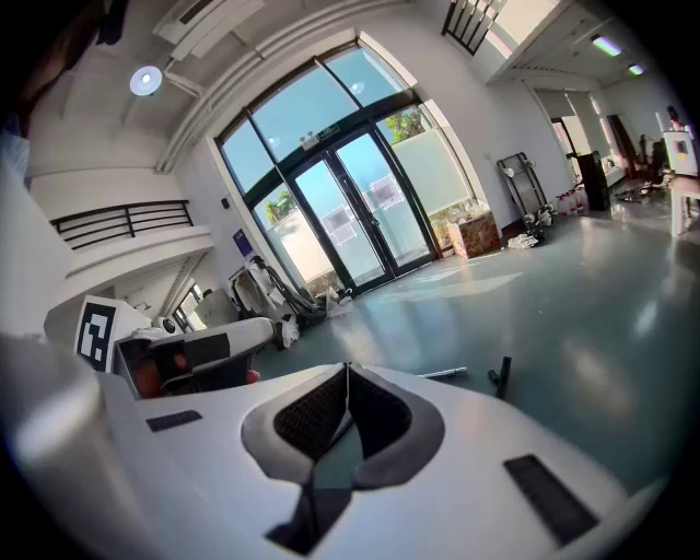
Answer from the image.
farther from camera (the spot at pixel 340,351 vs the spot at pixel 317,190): The spot at pixel 317,190.
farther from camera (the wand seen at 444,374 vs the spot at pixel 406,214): The spot at pixel 406,214.
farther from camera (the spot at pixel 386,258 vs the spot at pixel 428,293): The spot at pixel 386,258.
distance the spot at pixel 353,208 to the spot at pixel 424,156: 1.41 m.
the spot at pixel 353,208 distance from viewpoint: 2.49 m.
